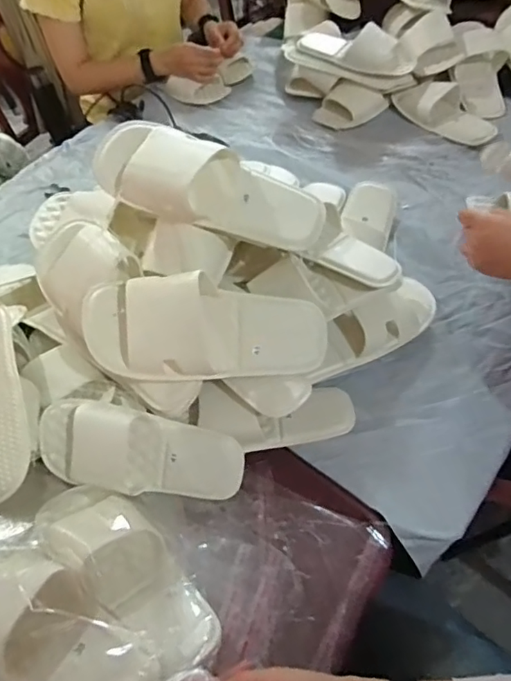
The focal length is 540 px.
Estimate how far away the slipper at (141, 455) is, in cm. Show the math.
Edges: (38, 432), (244, 473)
Real span across the view ≈ 24.6 cm
Apparent span = sqrt((244 - 38)^2 + (473 - 432)^2) = 210 px
Distance from the camera = focal length * real span / apparent span = 540 * 24.6 / 210 = 63.3 cm
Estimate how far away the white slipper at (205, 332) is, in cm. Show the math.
Edges: (83, 332), (325, 319)
Real span across the view ≈ 28.3 cm
Apparent span = sqrt((325 - 83)^2 + (332 - 319)^2) = 242 px
Distance from the camera = focal length * real span / apparent span = 540 * 28.3 / 242 = 63.1 cm
